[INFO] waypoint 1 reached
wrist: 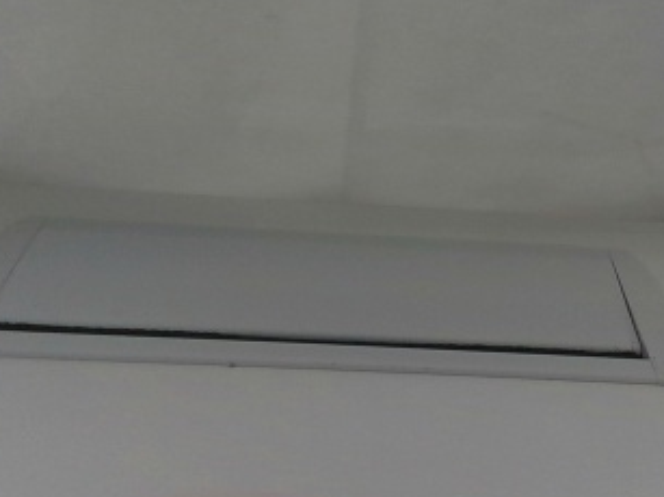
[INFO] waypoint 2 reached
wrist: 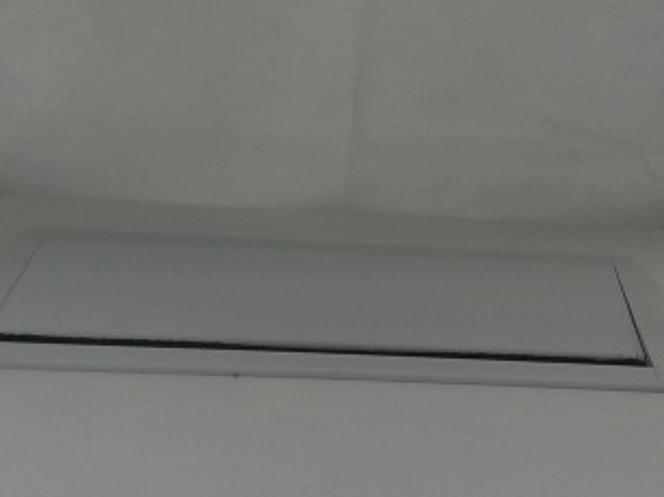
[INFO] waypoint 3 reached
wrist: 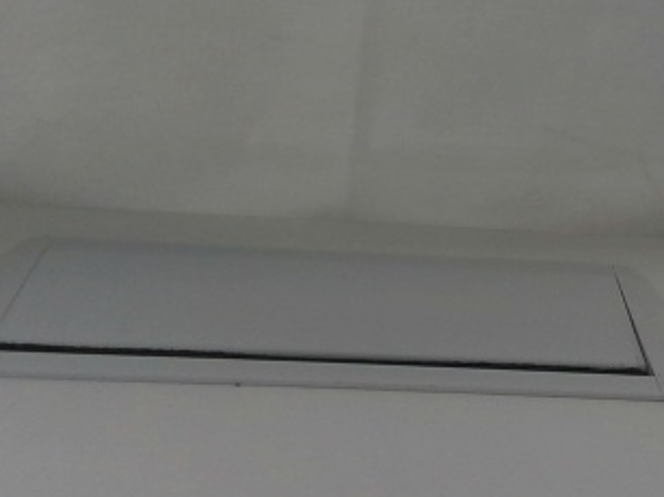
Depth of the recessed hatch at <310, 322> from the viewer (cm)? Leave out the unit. 47.2
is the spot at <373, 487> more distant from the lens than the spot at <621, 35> no
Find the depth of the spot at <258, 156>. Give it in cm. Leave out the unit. 55.6
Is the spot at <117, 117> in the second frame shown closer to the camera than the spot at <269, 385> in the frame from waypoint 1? no
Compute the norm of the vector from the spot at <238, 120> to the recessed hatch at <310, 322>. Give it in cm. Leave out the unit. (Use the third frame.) 13.5
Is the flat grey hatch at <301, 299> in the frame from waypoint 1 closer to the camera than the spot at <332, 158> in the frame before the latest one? yes
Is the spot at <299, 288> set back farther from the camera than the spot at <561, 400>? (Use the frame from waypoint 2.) yes
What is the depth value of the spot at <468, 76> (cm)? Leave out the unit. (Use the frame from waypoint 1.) 51.8
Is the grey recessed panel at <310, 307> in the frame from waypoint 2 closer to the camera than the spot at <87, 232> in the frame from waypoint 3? yes
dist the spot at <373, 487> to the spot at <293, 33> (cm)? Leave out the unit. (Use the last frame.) 24.8
